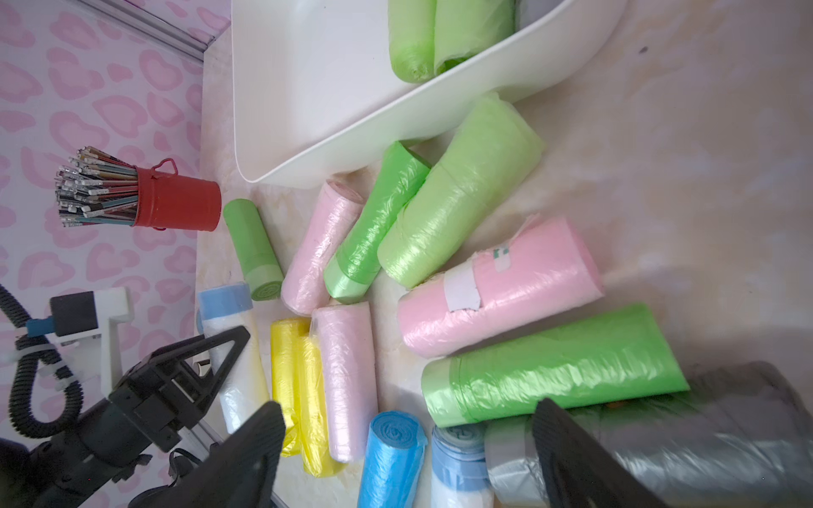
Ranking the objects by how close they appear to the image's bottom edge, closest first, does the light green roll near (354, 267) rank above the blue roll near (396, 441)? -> No.
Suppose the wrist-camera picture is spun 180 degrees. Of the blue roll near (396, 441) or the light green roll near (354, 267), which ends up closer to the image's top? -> The blue roll.
